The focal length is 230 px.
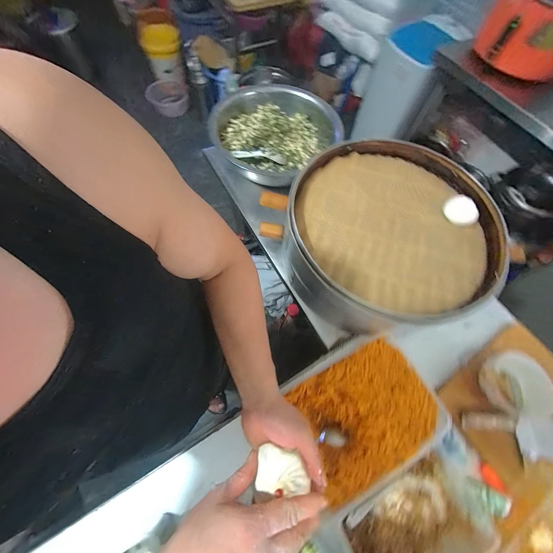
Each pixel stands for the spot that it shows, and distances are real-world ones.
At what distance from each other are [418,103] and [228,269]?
189.5cm

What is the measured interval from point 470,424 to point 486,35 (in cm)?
155.4

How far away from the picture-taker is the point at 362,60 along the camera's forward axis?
1.640 meters

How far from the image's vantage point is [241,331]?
335 mm

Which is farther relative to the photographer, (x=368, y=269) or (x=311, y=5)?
(x=311, y=5)

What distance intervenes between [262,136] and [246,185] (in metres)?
0.182

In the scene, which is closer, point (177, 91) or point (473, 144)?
point (473, 144)

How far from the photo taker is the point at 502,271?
48.7 centimetres

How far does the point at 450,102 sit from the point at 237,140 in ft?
4.575

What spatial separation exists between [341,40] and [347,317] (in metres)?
2.269

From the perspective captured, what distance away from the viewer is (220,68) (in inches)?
66.89

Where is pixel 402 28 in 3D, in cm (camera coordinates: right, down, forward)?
(74.1, -146.0, 137.3)

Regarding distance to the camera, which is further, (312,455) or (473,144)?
(473,144)

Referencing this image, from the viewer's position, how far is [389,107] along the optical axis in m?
1.720

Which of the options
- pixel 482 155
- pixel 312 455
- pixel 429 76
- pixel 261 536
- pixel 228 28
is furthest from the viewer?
pixel 228 28

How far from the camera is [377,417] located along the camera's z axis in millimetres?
449

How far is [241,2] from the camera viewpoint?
4.144ft

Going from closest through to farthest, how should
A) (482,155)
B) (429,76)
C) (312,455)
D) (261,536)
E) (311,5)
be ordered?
(261,536) → (312,455) → (429,76) → (482,155) → (311,5)

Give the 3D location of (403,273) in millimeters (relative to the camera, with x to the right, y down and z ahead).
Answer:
(285, -7, 522)

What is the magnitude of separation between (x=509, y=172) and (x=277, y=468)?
5.870 ft

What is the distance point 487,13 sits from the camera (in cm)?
105.8

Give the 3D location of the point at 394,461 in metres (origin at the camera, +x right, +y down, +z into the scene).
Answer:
(0.214, 0.336, 0.422)

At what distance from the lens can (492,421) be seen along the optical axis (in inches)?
19.66
